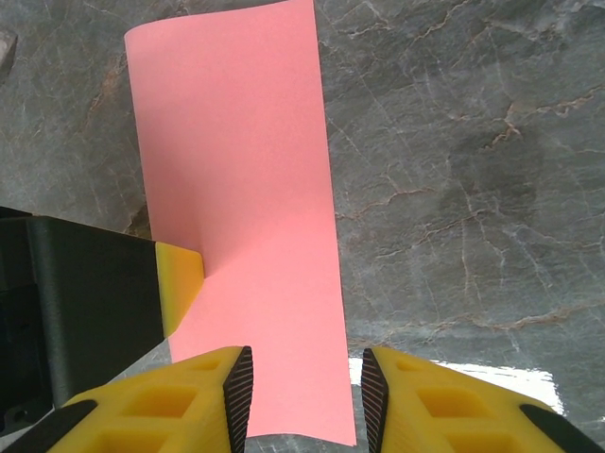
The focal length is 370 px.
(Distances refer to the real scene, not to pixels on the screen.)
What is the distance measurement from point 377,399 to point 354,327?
0.079 metres

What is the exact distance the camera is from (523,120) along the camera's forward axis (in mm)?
120

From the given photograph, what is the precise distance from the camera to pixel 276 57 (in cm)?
15.4

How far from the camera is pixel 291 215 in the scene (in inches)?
6.33

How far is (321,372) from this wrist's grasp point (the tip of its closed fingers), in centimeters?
7.8

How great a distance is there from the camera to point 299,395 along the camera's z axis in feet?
0.564

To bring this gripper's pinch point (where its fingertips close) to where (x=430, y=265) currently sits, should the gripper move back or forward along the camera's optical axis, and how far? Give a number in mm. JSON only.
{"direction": "forward", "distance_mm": 45}

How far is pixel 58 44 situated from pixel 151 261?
0.548 ft

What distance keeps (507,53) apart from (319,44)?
67 millimetres

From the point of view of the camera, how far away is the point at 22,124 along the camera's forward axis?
0.235 meters

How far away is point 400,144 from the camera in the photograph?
0.137m

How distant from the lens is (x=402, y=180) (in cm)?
13.9

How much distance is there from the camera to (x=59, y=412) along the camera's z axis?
6.0 centimetres

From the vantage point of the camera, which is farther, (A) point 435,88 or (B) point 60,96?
(B) point 60,96

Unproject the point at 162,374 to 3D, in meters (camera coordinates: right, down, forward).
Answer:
(-0.029, 0.030, 0.074)

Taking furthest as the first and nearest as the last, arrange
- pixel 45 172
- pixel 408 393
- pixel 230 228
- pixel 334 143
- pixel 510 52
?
pixel 45 172
pixel 230 228
pixel 334 143
pixel 510 52
pixel 408 393

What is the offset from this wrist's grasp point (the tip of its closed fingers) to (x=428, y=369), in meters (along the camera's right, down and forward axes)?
(0.025, -0.005, -0.017)

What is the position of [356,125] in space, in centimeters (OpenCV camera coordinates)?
(2.0, -3.8, 14.3)

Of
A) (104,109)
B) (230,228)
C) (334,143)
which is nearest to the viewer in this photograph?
(334,143)

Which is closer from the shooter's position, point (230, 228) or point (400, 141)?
point (400, 141)

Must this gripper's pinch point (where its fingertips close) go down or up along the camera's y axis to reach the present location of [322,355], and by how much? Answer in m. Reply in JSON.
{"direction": "down", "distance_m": 0.023}

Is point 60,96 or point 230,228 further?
point 60,96

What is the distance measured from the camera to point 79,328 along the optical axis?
11.3cm

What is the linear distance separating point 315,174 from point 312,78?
3.8cm

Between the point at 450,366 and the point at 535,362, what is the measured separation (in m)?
0.029

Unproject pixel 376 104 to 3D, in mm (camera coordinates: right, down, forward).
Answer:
(27, -45, 139)

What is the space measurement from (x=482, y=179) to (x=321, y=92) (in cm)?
6.9
